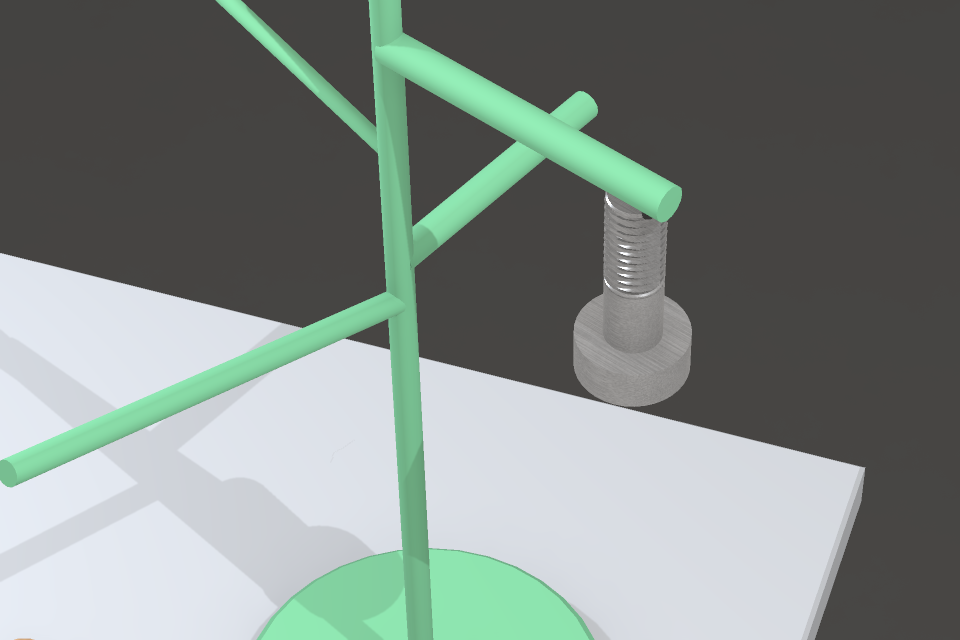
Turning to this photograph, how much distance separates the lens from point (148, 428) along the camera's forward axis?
130.8cm

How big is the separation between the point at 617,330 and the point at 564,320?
1.418 m

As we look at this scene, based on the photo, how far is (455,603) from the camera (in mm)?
1217

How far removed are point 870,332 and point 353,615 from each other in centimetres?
118.0

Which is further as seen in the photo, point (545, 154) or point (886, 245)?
point (886, 245)

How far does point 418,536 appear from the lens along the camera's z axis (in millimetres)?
1109

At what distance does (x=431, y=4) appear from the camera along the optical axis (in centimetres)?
261.1

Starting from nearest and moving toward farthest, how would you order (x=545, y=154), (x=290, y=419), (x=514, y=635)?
(x=545, y=154), (x=514, y=635), (x=290, y=419)

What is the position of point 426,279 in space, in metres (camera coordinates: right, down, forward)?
(-0.043, -0.033, 2.380)

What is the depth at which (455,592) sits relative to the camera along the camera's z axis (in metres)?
1.221

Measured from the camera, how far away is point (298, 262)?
2396mm

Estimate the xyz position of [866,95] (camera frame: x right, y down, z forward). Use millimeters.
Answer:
(332, -193, 2519)

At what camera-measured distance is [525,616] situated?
3.977 feet

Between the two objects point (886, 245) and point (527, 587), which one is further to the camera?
point (886, 245)

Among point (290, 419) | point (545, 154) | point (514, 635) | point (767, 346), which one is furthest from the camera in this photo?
point (767, 346)

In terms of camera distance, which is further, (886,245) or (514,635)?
(886,245)

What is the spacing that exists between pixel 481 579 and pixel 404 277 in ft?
0.834

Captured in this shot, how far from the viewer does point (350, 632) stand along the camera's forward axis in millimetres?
1208

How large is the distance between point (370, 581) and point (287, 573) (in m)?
0.044

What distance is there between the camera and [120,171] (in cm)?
247.3

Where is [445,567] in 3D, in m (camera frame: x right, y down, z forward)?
(-0.014, 0.104, 1.230)

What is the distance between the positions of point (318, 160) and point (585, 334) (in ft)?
5.093

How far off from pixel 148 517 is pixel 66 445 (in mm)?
380
